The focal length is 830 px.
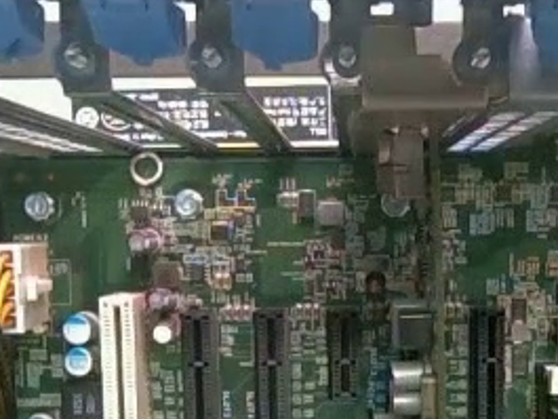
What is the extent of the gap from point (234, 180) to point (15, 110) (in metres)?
0.092

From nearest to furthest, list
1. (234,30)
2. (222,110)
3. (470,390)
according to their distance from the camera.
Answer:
(234,30) < (222,110) < (470,390)

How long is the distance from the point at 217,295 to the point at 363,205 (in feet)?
0.160

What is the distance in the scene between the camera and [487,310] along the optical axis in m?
0.226

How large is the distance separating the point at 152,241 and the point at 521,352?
0.109 metres

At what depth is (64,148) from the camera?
0.716ft

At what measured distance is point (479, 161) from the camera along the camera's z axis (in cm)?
23.4

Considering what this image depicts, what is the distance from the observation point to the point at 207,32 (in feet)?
0.424

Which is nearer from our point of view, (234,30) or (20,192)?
(234,30)

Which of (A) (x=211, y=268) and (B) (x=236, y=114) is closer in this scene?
(B) (x=236, y=114)

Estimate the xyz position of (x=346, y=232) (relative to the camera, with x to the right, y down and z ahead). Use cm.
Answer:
(1.9, 0.7, 23.7)

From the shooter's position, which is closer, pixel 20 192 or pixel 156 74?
pixel 156 74

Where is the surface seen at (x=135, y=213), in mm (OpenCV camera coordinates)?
(-39, 2, 241)

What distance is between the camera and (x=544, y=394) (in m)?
0.223

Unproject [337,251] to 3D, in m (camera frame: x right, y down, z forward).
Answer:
(0.017, 0.012, 0.237)

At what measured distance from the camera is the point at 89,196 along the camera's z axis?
24.3 centimetres

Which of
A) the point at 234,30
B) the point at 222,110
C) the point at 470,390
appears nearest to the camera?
the point at 234,30

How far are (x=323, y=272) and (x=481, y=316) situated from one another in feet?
0.152

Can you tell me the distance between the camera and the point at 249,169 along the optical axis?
0.786 ft

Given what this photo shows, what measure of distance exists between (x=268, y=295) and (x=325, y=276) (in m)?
0.017

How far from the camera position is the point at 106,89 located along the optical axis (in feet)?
0.442

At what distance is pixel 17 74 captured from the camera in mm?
134

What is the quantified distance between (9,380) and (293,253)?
0.288 feet
